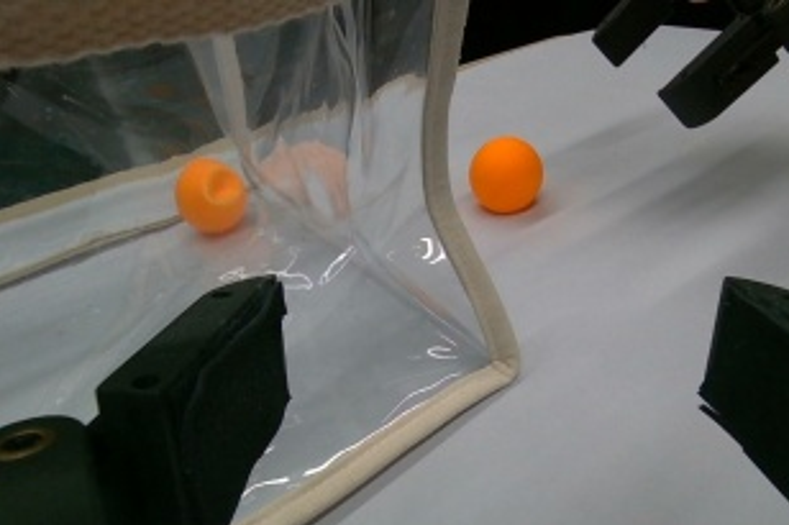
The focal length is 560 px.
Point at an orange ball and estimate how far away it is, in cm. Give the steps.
Pixel: (505, 165)
Endpoints: (505, 137), (505, 213)
Apparent span = 213 - 137 = 76 px
Real span ≈ 4.0 cm
Distance = focal length · real span / apparent span = 560 · 4.0 / 76 = 29.5 cm
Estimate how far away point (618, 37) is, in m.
0.304
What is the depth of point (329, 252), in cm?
29.3
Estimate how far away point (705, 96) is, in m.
0.218
